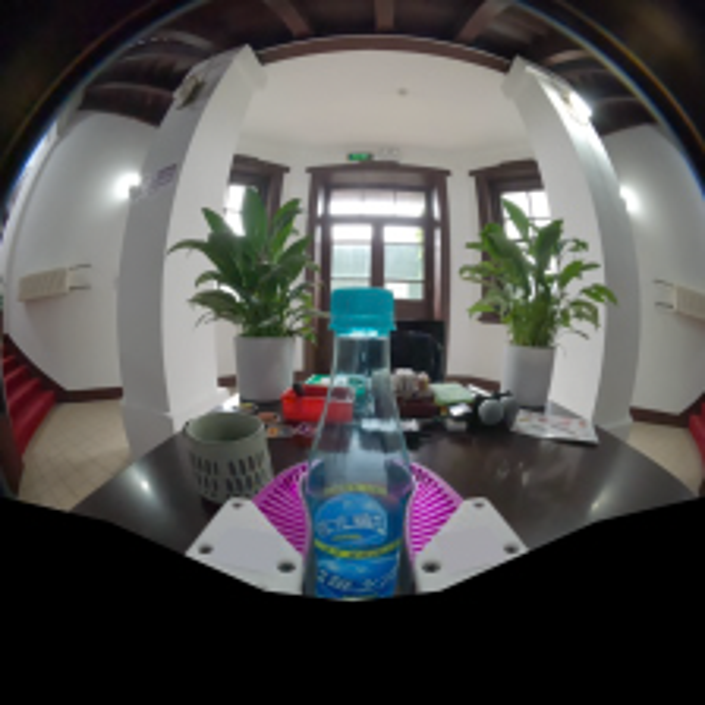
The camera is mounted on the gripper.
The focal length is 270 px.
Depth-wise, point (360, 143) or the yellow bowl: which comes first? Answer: No yellow bowl in view.
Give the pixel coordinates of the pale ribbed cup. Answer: (225, 457)
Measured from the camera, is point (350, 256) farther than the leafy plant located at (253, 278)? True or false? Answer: True.
